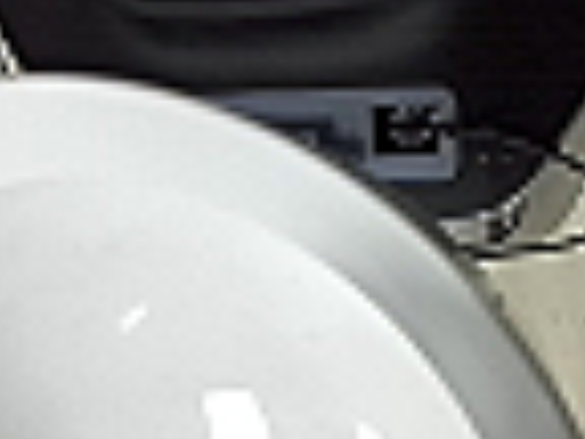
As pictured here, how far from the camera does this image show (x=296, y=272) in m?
0.151

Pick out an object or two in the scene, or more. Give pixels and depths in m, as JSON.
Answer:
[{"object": "white bowl", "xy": [134, 394], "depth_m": 0.180}]

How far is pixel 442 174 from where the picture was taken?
0.401 metres

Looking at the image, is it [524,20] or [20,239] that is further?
[524,20]

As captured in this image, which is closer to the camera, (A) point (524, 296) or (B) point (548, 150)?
(B) point (548, 150)

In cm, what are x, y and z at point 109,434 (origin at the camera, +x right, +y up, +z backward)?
(-4.2, -5.2, -18.4)

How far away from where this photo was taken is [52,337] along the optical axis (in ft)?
0.591

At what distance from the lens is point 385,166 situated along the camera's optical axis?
416 millimetres

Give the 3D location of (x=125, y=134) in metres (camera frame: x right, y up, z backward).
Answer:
(-0.031, 0.016, -0.152)

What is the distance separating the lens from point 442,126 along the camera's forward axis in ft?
1.304

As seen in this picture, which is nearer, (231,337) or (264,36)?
(231,337)

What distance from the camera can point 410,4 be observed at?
39.8 centimetres

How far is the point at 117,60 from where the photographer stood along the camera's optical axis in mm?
505

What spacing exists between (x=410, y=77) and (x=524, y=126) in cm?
7.0

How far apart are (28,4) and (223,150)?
44.4 centimetres

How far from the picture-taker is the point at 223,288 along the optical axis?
16.4 cm

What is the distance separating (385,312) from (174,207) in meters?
0.049

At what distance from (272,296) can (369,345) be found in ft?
0.078
